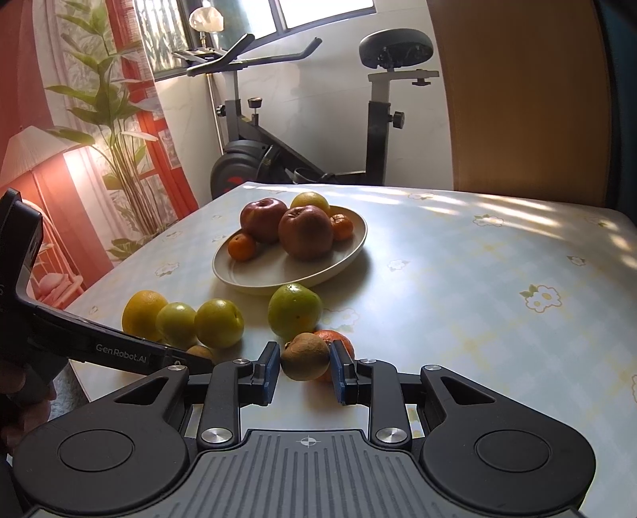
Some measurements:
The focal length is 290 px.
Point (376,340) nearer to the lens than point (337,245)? yep
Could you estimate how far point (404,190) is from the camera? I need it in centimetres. roughly 48.9 centimetres
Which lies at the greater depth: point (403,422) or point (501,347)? point (501,347)
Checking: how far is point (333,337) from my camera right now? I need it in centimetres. roughly 20.7 centimetres
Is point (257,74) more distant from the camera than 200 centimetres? nope
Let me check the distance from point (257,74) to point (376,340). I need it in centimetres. roughly 136.8 centimetres
